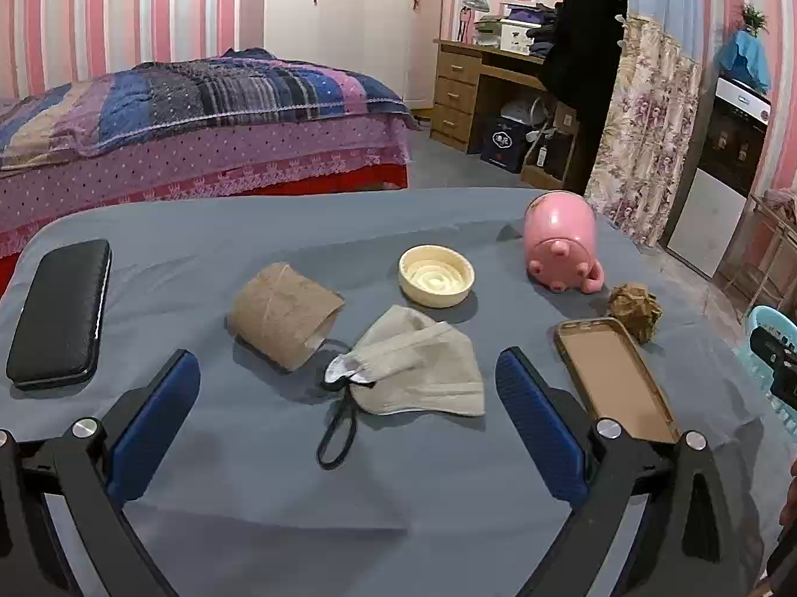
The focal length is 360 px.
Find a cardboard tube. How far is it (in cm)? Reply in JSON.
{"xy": [281, 311], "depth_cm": 21.2}
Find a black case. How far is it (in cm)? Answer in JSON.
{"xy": [56, 343], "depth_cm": 18.9}
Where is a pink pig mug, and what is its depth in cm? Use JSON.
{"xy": [559, 234], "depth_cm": 27.1}
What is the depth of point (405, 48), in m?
2.599
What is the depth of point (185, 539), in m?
0.121
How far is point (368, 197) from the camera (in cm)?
40.4
